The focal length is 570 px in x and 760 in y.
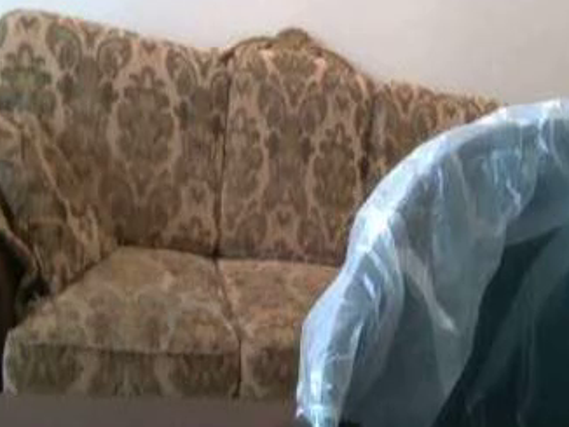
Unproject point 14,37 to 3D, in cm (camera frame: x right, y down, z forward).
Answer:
(-82.2, -40.2, 175.4)

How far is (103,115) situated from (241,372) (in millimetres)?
825

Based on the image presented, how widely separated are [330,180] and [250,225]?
0.31 m

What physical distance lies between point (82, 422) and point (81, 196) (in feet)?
2.67

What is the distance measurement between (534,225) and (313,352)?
132 millimetres

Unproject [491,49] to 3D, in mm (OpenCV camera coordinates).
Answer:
(887, -527, 2449)

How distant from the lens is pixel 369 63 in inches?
91.92

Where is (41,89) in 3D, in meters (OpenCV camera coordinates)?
(-0.748, -0.285, 1.763)

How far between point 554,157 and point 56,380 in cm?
121.3

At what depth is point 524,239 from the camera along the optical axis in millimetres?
292

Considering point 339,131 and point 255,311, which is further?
point 339,131

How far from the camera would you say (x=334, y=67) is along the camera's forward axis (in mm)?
2056

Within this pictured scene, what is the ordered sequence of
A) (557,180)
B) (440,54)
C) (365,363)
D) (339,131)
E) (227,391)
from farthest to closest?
1. (440,54)
2. (339,131)
3. (227,391)
4. (557,180)
5. (365,363)

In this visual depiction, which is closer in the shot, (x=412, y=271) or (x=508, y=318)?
(x=412, y=271)

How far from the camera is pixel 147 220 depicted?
1841 mm

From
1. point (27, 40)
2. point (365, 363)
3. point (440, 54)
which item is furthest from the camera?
point (440, 54)

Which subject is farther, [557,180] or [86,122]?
[86,122]

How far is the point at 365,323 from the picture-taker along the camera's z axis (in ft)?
0.79

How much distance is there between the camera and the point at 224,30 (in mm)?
2185

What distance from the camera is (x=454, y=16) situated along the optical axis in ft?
7.85

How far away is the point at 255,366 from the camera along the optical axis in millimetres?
1373

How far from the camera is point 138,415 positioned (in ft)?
3.08

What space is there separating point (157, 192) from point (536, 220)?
1656 mm
